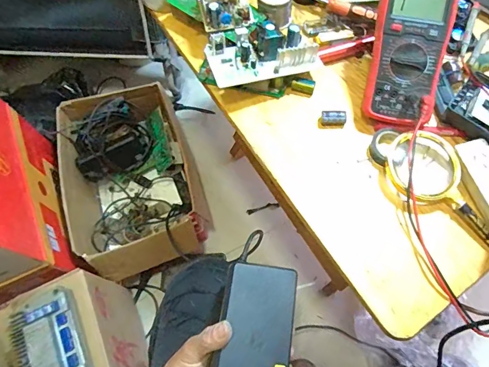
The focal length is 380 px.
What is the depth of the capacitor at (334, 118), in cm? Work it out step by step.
Endpoints: (319, 118), (346, 118)
Physical size ~ 3.6 cm
Apparent size = 346 - 319 = 27 px
Depth = focal length * physical size / apparent size = 380 * 3.6 / 27 = 50.7 cm
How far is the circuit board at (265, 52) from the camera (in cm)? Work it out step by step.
Endpoints: (209, 67), (318, 45)
Physical size ~ 15.1 cm
Apparent size = sqrt((318 - 209)**2 + (67 - 45)**2) = 111 px
Depth = focal length * physical size / apparent size = 380 * 15.1 / 111 = 51.7 cm
